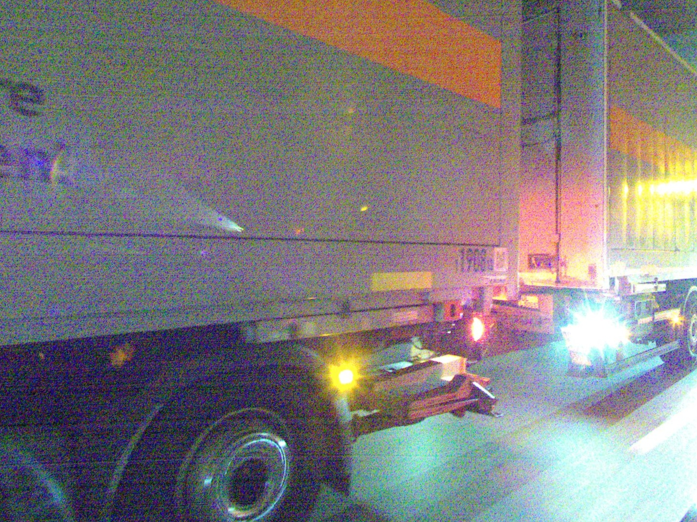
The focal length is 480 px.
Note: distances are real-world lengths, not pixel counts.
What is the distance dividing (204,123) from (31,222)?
0.68 m

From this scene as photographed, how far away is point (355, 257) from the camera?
237 centimetres

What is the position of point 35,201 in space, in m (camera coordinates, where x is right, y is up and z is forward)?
(-0.99, 0.18, 1.49)

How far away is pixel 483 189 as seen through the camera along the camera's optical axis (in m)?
3.13

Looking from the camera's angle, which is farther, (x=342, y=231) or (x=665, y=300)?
(x=665, y=300)

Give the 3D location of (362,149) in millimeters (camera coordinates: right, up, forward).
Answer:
(72, 546, 2413)

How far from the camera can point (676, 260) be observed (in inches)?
228

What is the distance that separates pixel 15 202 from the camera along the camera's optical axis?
1436 millimetres

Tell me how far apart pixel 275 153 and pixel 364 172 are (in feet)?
1.81

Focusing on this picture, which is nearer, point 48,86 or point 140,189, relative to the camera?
point 48,86

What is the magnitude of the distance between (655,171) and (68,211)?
570 centimetres

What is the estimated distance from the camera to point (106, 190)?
1607 millimetres

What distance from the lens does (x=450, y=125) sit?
2.88 m

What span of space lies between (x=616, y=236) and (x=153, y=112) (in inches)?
172

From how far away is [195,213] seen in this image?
70.9 inches

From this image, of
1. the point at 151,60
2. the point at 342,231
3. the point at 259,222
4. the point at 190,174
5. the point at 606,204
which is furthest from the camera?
the point at 606,204

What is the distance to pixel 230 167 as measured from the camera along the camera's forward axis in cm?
191

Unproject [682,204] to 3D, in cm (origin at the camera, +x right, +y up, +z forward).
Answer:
(417, 68, 596)

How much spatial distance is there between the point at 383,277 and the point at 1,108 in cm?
172

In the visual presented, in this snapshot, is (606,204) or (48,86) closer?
(48,86)

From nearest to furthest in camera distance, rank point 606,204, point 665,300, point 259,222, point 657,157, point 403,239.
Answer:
point 259,222 < point 403,239 < point 606,204 < point 657,157 < point 665,300

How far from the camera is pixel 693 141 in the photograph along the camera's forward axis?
6.24 metres

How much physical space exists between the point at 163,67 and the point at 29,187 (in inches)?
23.3
